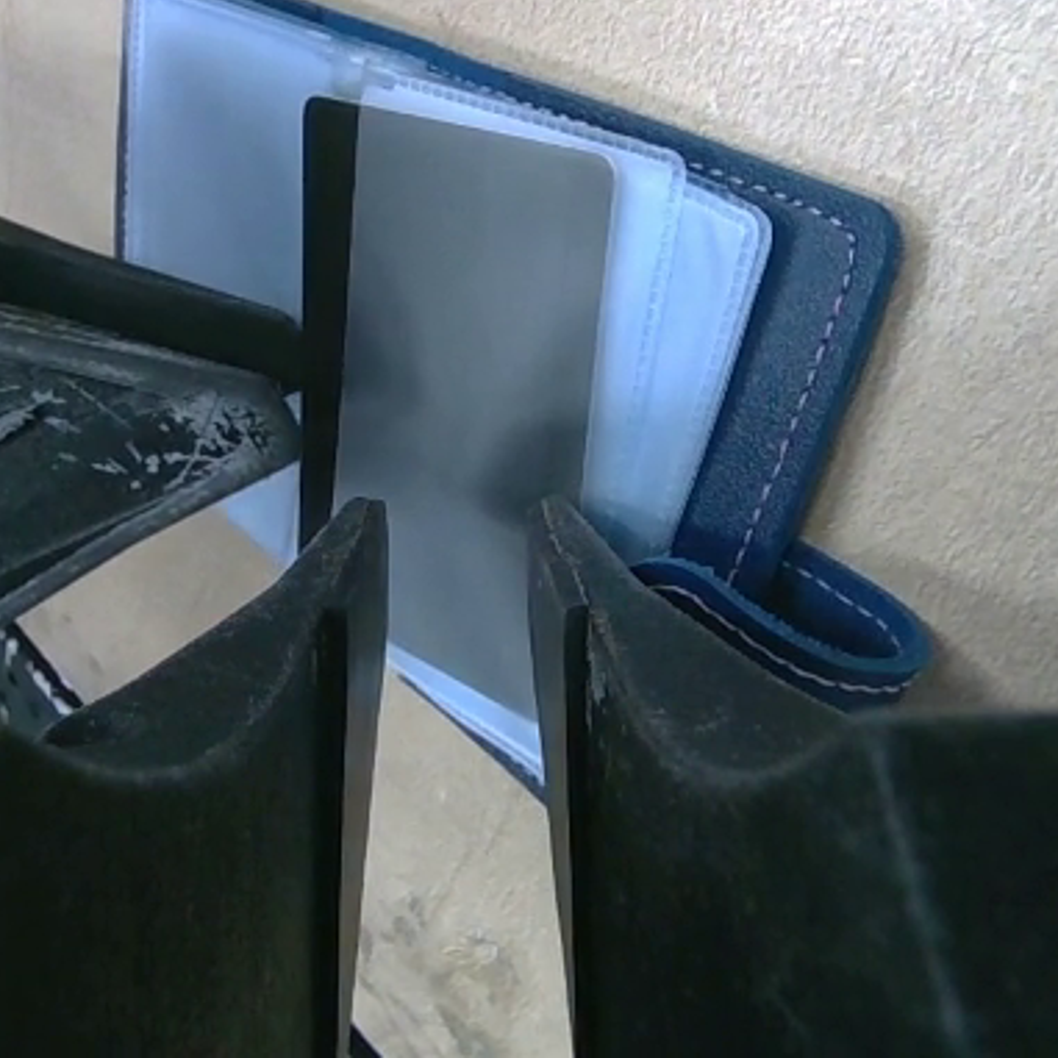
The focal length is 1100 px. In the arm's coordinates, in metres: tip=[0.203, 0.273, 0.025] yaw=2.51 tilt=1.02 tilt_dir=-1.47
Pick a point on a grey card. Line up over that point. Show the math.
Grey card: at (479, 226)
Going straight down, the gripper lands at: (508, 508)
Error right in the picture ~ -0.002 m
Error up in the picture ~ 0.040 m
Picture right, in the arm's axes = (cos(yaw), sin(yaw)) = (cos(2.51), sin(2.51)) = (-0.807, 0.590)
Picture up, in the arm's axes = (-sin(yaw), cos(yaw)) = (-0.590, -0.807)
Move = error right * picture right + error up * picture up = -0.002 * (-0.807, 0.590) + 0.040 * (-0.590, -0.807) = (-0.022, -0.033) m
Goal = tip + move = (0.203, 0.273) + (-0.022, -0.033) = (0.181, 0.240) m
Distance to move = sqrt((-0.022)**2 + (-0.033)**2) = 0.040 m
Already lined up (within 0.02 m)? 0.040 >= 0.02, so no
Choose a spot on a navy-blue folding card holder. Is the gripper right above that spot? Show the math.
Navy-blue folding card holder: at (792, 606)
Going straight down, the gripper lands at: (508, 508)
Error right in the picture ~ 0.043 m
Error up in the picture ~ -0.005 m
Picture right, in the arm's axes = (cos(yaw), sin(yaw)) = (cos(2.51), sin(2.51)) = (-0.807, 0.590)
Picture up, in the arm's axes = (-sin(yaw), cos(yaw)) = (-0.590, -0.807)
Move = error right * picture right + error up * picture up = 0.043 * (-0.807, 0.590) + (-0.005) * (-0.590, -0.807) = (-0.032, 0.029) m
Goal = tip + move = (0.203, 0.273) + (-0.032, 0.029) = (0.171, 0.302) m
Distance to move = sqrt((-0.032)**2 + 0.029**2) = 0.043 m
Lined up (within 0.02 m)? 0.043 >= 0.02, so no
